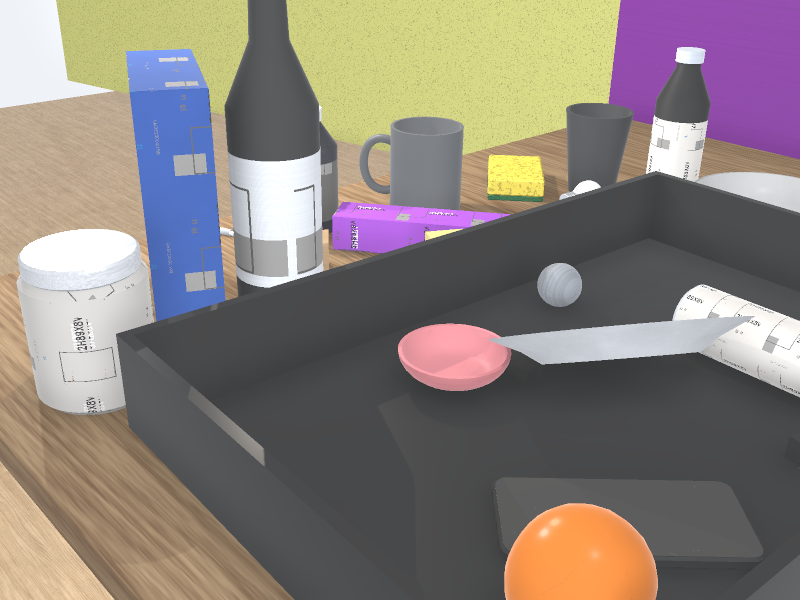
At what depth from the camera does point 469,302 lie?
0.809 m

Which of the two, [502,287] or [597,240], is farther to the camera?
[597,240]

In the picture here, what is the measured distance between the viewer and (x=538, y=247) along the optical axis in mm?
846

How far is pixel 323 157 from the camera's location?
3.055ft

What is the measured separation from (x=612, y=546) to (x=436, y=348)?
1.047 ft

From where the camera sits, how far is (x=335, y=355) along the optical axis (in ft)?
2.368

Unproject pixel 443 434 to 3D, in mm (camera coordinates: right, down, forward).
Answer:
(30, 94, 623)

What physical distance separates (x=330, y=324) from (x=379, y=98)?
3.499 meters

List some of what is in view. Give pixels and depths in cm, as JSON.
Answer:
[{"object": "box", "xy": [177, 179], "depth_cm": 66.7}, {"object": "phone", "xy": [652, 507], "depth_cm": 54.2}]

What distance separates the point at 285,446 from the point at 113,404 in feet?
0.440

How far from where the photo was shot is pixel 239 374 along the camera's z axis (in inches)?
26.27

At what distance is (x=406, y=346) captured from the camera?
2.296 ft

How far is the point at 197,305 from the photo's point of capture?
2.346 ft

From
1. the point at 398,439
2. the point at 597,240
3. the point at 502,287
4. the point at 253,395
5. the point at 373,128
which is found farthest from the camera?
the point at 373,128

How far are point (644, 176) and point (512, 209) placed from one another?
6.87 inches

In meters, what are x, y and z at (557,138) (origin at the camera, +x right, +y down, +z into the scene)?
(0.236, -0.242, 1.332)

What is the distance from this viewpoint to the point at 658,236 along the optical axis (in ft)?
3.131

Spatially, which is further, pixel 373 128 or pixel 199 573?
pixel 373 128
